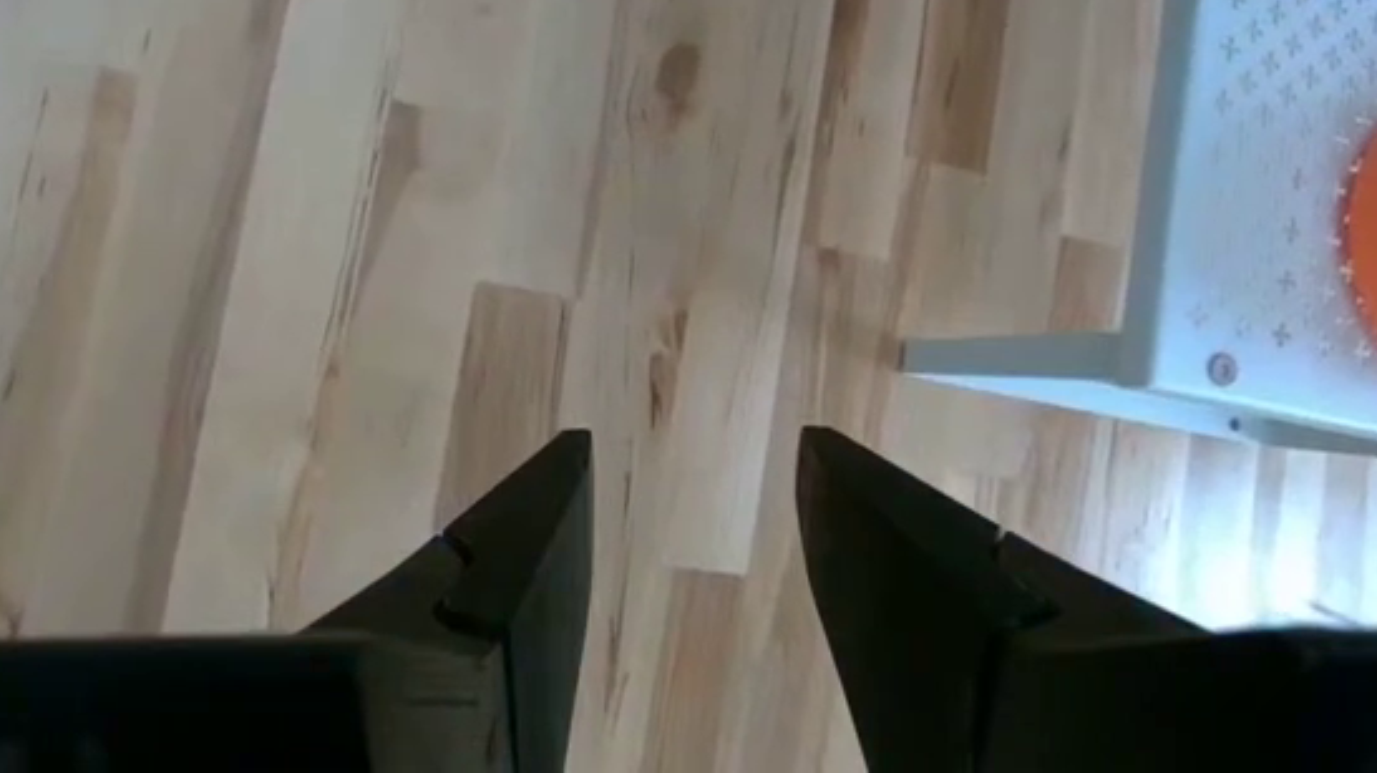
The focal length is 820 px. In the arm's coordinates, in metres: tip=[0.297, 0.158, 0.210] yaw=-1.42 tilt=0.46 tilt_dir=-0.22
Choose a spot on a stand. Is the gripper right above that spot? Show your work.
Stand: pixel (1270, 167)
Going straight down, the gripper lands at: (551, 406)
Gap right in the picture ≈ 0.201 m
Gap up in the picture ≈ 0.075 m
Picture right, in the arm's axes = (cos(yaw), sin(yaw)) = (cos(-1.42), sin(-1.42)) = (0.150, -0.989)
Picture up, in the arm's axes = (-sin(yaw), cos(yaw)) = (0.989, 0.150)
Move = gap right × picture right + gap up × picture up = 0.201 × (0.150, -0.989) + 0.075 × (0.989, 0.150) = (0.104, -0.188) m
New position = tip + move = (0.297, 0.158) + (0.104, -0.188) = (0.401, -0.030) m
Length of the move = √(0.104² + (-0.188)²) = 0.215 m
Lined up (within 0.02 m)? 0.215 ≥ 0.02, so no
